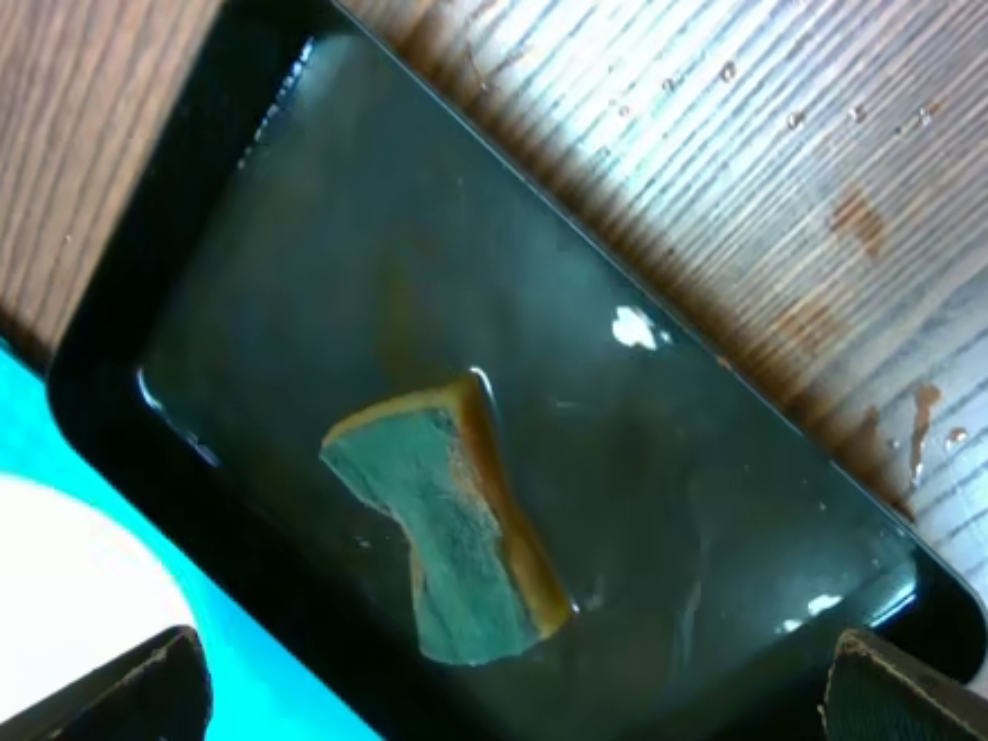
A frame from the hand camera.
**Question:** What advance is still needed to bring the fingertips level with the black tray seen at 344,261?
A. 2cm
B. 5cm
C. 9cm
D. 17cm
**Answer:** D

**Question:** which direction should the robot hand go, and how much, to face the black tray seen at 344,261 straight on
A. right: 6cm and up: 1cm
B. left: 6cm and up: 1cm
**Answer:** B

